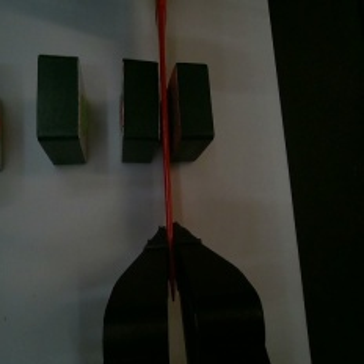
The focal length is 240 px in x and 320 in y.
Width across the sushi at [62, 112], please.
I'd estimate 2.0 cm.
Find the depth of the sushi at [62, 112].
Depth: 11.7 cm.
